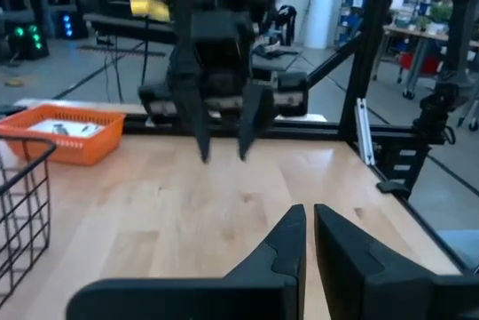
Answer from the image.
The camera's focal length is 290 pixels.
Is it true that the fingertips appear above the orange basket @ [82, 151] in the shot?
No.
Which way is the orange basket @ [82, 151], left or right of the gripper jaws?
Pretty sure it's left.
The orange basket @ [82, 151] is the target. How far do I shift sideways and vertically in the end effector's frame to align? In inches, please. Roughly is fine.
Move the gripper 12in to the left and 3in down.
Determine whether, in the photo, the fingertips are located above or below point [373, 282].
The fingertips appear above point [373, 282] in the photo.
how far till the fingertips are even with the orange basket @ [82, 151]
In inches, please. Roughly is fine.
12in from the fingertips.
